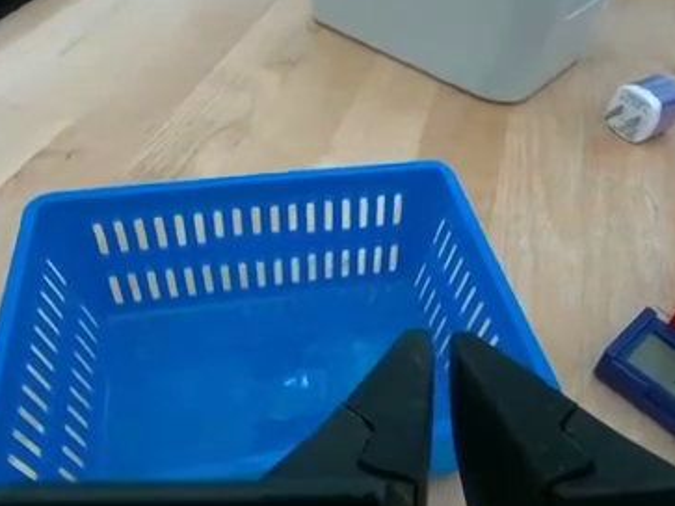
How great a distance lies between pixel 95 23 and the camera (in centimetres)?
43.1

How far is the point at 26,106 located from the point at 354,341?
0.25 metres

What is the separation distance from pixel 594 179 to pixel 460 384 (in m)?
0.28

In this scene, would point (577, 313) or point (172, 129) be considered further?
point (172, 129)

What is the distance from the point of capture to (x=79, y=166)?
1.058ft

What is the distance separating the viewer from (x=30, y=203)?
21.2 centimetres

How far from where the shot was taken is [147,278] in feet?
0.80

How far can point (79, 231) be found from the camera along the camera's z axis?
0.730ft

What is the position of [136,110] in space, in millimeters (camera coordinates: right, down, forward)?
(-117, -83, 360)

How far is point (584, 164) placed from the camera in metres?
0.34

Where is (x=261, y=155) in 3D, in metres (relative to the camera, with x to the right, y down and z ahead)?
(-0.041, -0.054, 0.334)

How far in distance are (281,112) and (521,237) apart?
16.1 centimetres

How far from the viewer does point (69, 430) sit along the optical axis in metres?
0.19

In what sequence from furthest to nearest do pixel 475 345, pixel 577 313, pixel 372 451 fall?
1. pixel 577 313
2. pixel 475 345
3. pixel 372 451

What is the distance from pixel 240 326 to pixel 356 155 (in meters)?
0.13

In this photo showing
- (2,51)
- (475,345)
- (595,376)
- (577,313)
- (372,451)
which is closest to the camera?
(372,451)

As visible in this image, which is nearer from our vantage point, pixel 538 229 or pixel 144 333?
pixel 144 333

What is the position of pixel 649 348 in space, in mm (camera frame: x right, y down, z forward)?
(126, 39, 234)

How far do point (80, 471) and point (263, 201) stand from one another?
10.9 centimetres

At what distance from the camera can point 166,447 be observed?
0.21 meters

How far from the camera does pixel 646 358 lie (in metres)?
0.23
